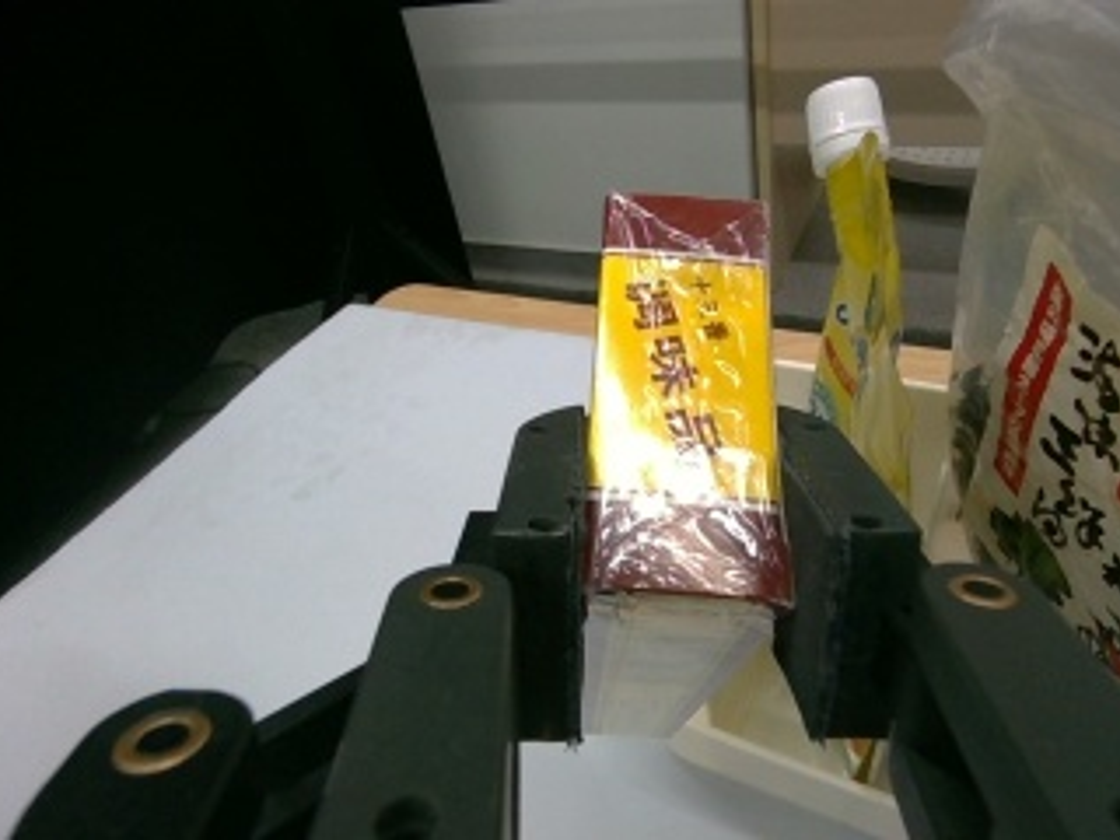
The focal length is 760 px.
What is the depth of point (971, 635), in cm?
6.3
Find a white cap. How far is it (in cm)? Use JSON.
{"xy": [845, 106], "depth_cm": 19.9}
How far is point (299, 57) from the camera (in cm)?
127.2
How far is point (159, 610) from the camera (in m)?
0.392
